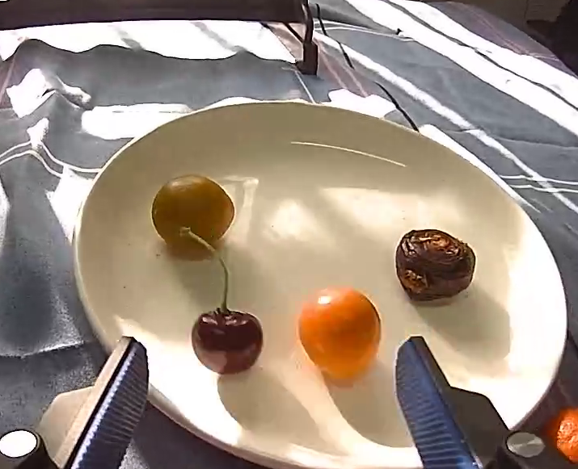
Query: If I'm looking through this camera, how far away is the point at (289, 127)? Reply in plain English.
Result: The camera sees the point at (289, 127) at a depth of 33.3 centimeters.
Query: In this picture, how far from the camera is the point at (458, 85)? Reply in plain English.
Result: In this image, the depth of the point at (458, 85) is roughly 52.6 centimeters.
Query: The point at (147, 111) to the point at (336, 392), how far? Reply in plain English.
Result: As the crow flies, the point at (147, 111) to the point at (336, 392) is 26.6 centimeters.
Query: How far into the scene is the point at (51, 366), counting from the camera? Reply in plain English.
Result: From where the picture was taken, the point at (51, 366) is about 19.4 centimeters away.
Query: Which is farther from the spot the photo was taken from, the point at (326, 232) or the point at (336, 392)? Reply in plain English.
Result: Of the point at (326, 232) and the point at (336, 392), the camera is farther from the point at (326, 232).
